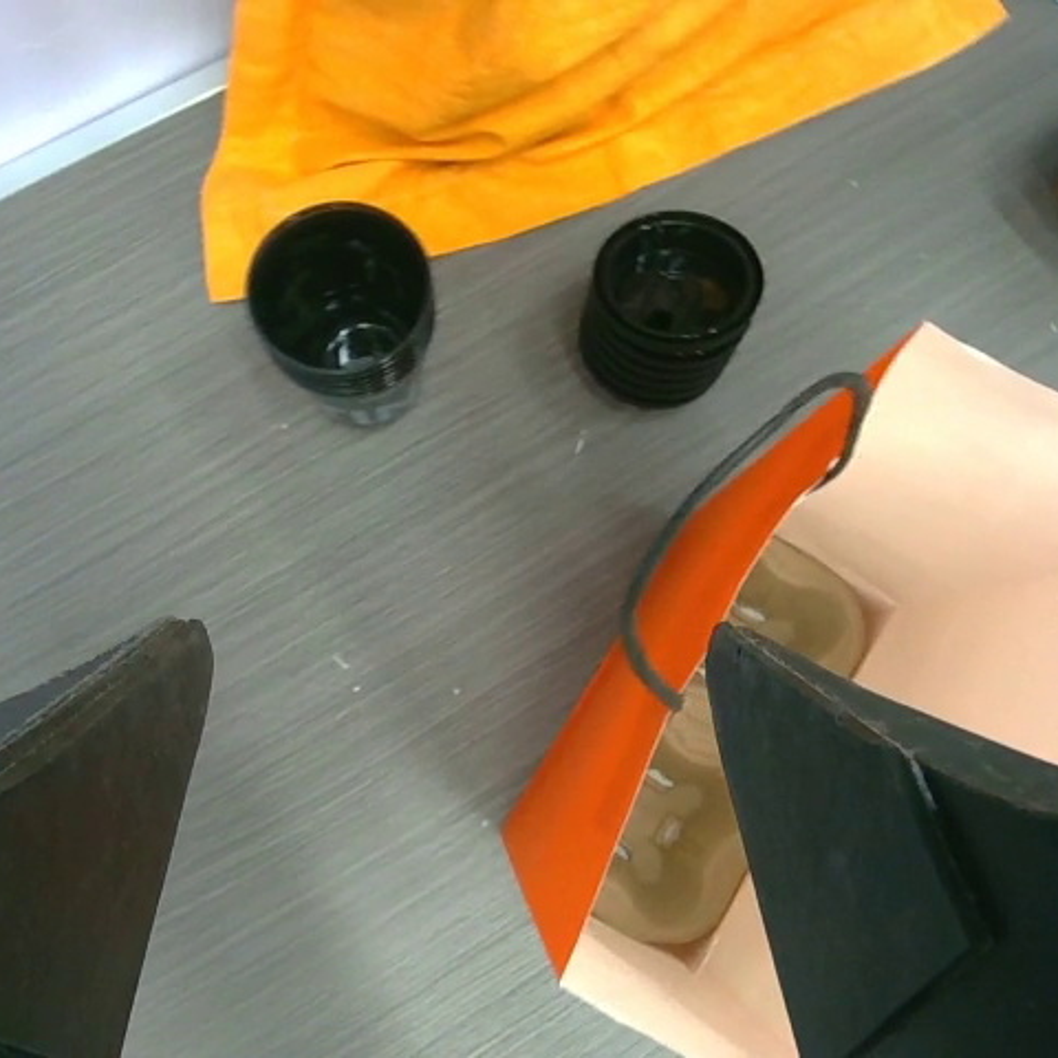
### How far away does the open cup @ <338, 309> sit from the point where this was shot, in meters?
I'd say 0.471 m.

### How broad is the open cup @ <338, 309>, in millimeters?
Somewhere near 93 mm.

